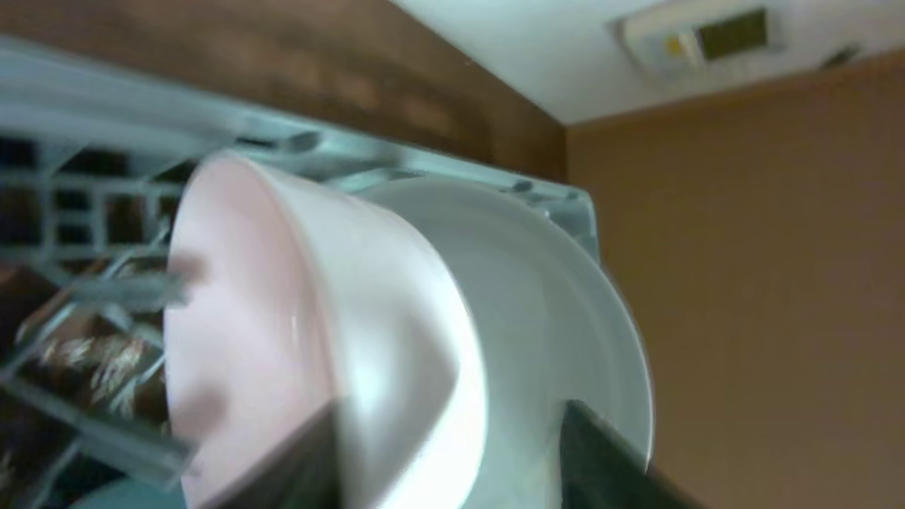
[request] Can you see if the rack at [142, 85] is left of the fingertips?
A. No
B. Yes
[reply] B.
[request] To center the gripper's aim on the rack at [142, 85], which vertical direction in the camera picture?
A. down
B. up
[reply] B.
[request] left or right to line up w/ the plate at [550, 340]?
A. right
B. left
[reply] A.
[request] By how much should the gripper move forward to bring its tips level with the plate at [550, 340]?
A. 6 inches
B. 3 inches
C. 9 inches
D. 16 inches
[reply] B.
